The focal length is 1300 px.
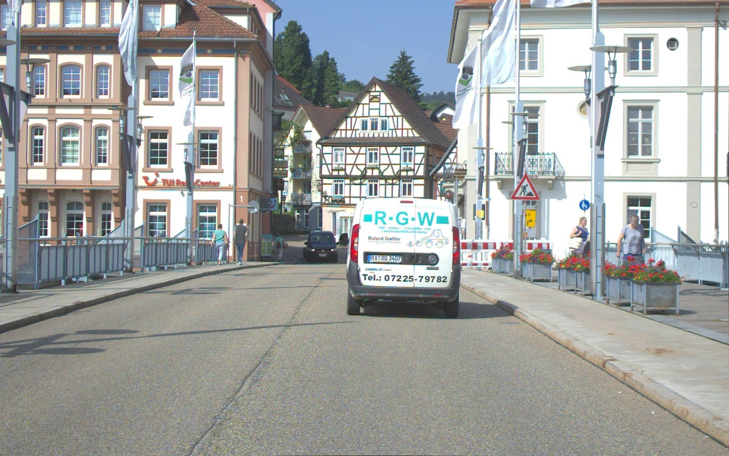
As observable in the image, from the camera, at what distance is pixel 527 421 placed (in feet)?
31.2

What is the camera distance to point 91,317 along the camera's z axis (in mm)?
18157

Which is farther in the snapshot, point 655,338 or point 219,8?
point 219,8

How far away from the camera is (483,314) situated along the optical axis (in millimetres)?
20707

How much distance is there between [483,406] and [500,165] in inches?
1686

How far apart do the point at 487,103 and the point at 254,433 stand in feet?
134

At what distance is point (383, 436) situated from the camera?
8.66 meters

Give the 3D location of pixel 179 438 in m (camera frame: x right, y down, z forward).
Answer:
(-1.18, 1.38, 8.39)

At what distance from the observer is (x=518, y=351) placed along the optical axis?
48.2 ft

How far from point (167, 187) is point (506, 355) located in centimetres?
4993

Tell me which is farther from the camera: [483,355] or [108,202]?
[108,202]

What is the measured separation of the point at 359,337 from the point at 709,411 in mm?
6697

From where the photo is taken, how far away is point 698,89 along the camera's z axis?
168 ft

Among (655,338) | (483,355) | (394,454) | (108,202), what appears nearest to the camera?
(394,454)

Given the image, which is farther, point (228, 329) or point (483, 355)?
point (228, 329)

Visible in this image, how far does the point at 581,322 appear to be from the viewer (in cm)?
1780

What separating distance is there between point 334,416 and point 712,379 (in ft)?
12.9

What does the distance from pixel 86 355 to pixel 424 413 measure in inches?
185

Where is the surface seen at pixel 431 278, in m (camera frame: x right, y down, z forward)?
(1.05, 0.82, 19.63)

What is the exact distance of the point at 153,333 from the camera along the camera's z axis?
52.0 ft

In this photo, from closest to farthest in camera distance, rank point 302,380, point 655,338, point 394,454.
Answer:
point 394,454 < point 302,380 < point 655,338

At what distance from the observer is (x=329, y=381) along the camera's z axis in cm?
1158

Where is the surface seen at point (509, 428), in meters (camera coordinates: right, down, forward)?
(1.03, 1.42, 9.08)
